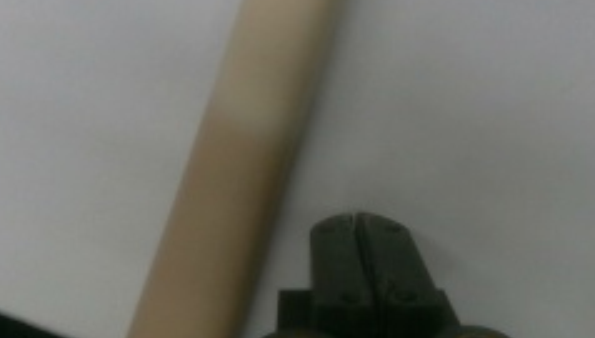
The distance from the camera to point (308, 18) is 0.10 m.
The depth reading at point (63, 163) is 0.12 m.
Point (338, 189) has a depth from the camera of 0.11 m.
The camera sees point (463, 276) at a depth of 0.12 m.
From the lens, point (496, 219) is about 0.11 m away.
